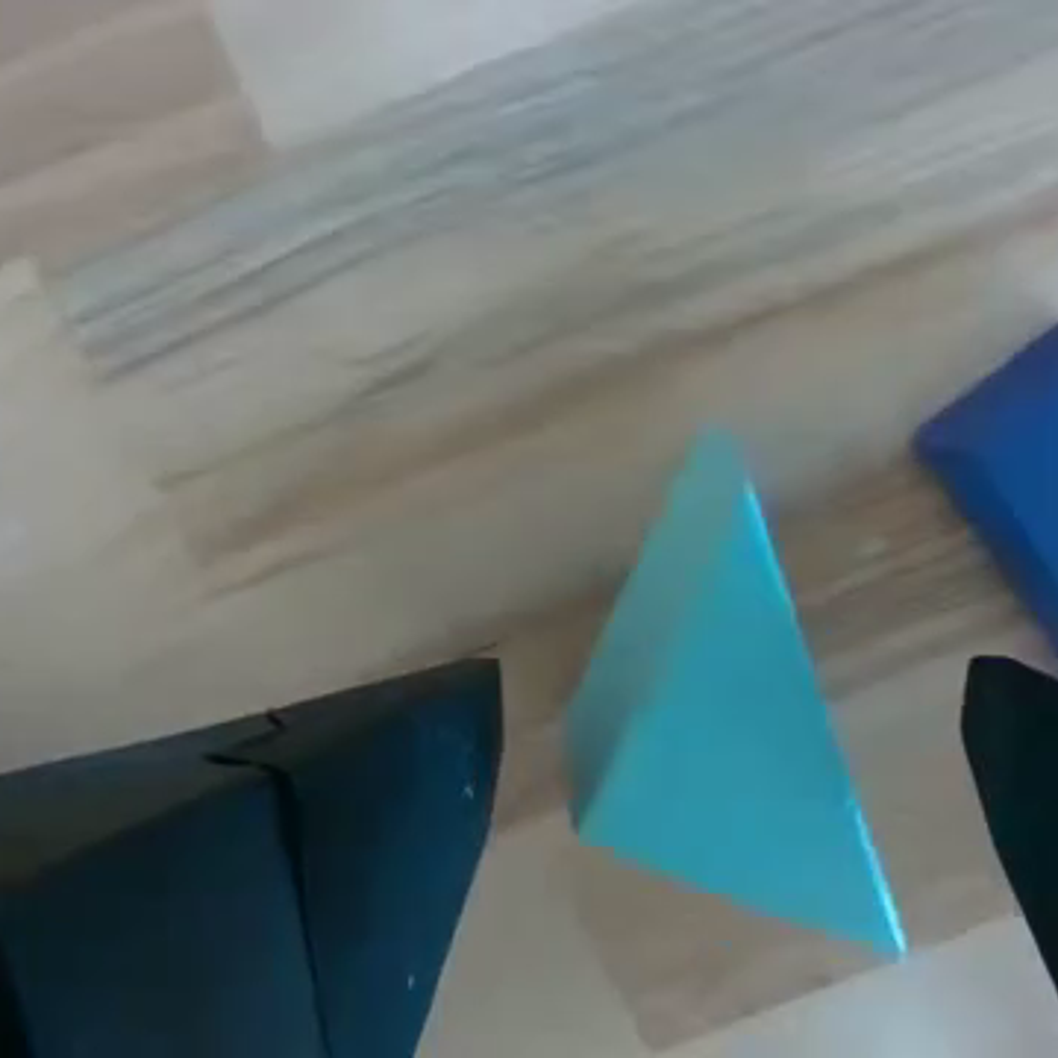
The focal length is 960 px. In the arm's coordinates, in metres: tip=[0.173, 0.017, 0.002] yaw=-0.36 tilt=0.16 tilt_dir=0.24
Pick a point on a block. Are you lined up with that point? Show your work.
Block: pixel (712, 789)
Spot straight below the gripper: (735, 704)
Offset right in the picture ≈ -0.005 m
Offset up in the picture ≈ -0.004 m
Picture right, in the arm's axes = (cos(yaw), sin(yaw)) = (cos(-0.36), sin(-0.36)) = (0.936, -0.352)
Picture up, in the arm's axes = (-sin(yaw), cos(yaw)) = (0.352, 0.936)
Move = offset right × picture right + offset up × picture up = -0.005 × (0.936, -0.352) + (-0.004) × (0.352, 0.936) = (-0.006, -0.002) m
Goal = tip + move = (0.173, 0.017) + (-0.006, -0.002) = (0.167, 0.015) m
Length of the move = √((-0.006)² + (-0.002)²) = 0.006 m
Lined up (within 0.02 m)? 0.006 < 0.02, so yes
